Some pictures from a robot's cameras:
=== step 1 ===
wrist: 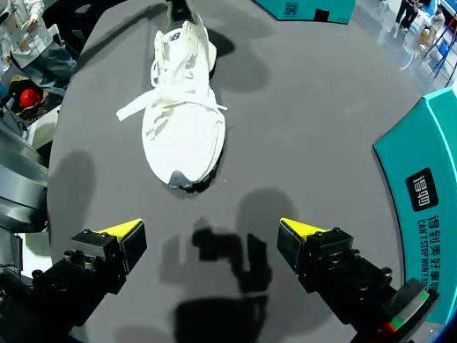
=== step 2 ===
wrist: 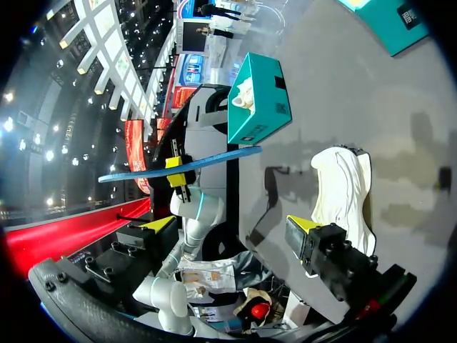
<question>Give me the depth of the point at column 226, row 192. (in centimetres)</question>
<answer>272.4 centimeters</answer>
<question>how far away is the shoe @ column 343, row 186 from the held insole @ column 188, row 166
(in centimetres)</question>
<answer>24.6 centimeters</answer>
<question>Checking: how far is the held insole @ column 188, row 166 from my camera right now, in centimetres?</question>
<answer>21.4 centimeters</answer>
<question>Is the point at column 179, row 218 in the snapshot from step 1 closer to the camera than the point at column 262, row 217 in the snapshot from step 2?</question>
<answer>yes</answer>
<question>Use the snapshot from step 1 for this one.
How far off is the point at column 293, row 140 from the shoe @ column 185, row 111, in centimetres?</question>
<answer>15.9 centimeters</answer>
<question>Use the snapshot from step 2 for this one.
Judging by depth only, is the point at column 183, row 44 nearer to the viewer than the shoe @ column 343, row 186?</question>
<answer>no</answer>
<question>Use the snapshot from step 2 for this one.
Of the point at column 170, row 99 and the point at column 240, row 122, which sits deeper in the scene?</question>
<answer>the point at column 170, row 99</answer>
